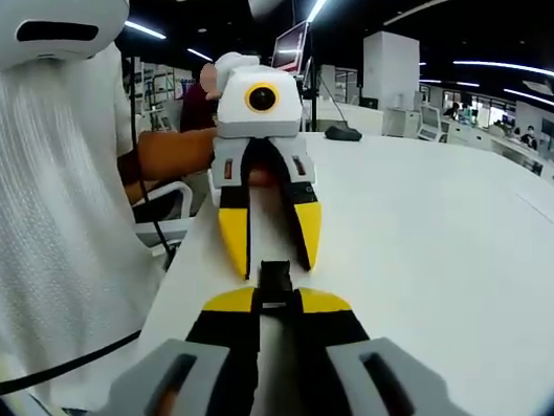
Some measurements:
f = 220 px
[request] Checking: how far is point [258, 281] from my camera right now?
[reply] Roughly 14.4 centimetres.
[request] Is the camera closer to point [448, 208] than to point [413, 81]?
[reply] Yes.
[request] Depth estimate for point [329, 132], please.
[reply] Roughly 54.6 centimetres.
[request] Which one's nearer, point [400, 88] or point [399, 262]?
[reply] Point [399, 262].
